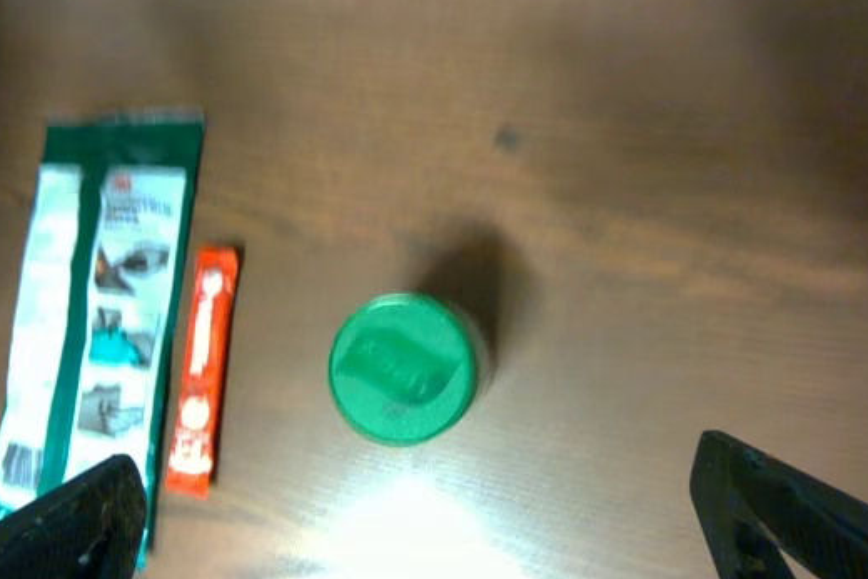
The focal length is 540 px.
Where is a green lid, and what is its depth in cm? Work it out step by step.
Location: (403, 357)
Edges: (403, 294), (403, 444)
Size in the image = 444 − 294 = 150 px
Real size ≈ 6.5 cm
Distance = focal length × real size / size in the image = 540 × 6.5 / 150 = 23.4 cm
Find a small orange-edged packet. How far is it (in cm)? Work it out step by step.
Location: (192, 459)
Edges: (187, 492), (222, 249)
Size in the image = √((222 − 187)² + (492 − 249)²) = 246 px
Real size ≈ 15.6 cm
Distance = focal length × real size / size in the image = 540 × 15.6 / 246 = 34.2 cm
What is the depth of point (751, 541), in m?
0.075
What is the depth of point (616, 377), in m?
0.291
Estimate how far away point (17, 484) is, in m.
0.367
